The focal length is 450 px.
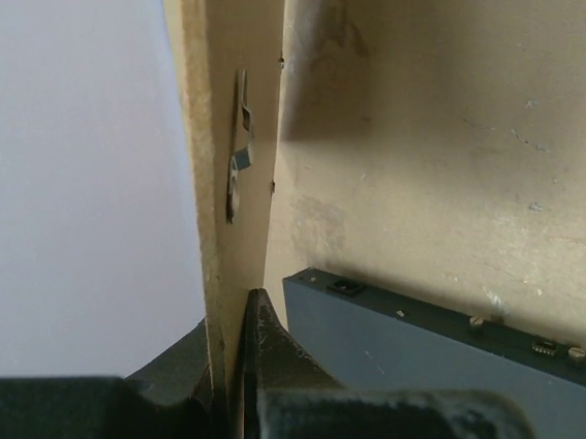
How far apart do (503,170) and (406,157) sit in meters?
0.080

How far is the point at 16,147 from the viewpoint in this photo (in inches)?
20.88

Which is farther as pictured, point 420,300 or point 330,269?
point 330,269

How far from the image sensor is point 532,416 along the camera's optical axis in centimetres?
31.2

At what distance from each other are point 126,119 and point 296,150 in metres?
0.283

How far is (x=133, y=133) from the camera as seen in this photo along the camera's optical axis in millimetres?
625

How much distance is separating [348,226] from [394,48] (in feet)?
0.566

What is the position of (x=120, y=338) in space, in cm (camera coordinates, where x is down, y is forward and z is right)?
(17.9, 65.4, -26.1)

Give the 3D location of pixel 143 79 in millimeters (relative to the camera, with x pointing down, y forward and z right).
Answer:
(-201, 623, -215)

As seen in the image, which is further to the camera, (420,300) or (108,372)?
(108,372)

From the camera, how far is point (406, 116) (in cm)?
36.8

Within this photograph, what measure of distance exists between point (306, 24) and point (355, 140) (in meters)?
0.120

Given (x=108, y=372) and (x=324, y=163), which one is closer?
(x=324, y=163)

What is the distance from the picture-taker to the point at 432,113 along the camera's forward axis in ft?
1.152

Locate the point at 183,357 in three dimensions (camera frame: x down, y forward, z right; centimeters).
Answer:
(2.8, 8.7, -2.2)

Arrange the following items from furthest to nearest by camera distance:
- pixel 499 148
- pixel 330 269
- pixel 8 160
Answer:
pixel 8 160 → pixel 330 269 → pixel 499 148

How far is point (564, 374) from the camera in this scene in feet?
0.963

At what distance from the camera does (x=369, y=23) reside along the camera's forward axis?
0.372 m

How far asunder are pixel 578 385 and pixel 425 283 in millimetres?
140

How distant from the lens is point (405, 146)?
0.377m

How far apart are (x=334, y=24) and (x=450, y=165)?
164 mm

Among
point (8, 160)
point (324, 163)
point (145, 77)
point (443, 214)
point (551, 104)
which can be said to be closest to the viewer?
point (551, 104)

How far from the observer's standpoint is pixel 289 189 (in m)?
0.503
